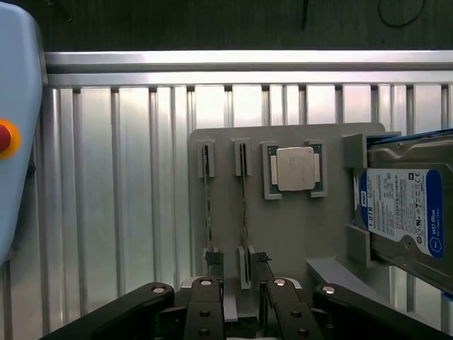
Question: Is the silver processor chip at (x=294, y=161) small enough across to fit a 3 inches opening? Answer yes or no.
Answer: yes

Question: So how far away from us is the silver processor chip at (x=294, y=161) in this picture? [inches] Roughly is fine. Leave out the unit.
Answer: 11

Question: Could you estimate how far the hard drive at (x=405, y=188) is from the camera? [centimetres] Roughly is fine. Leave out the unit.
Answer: 21

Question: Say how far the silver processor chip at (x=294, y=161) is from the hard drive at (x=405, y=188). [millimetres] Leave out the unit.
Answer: 99

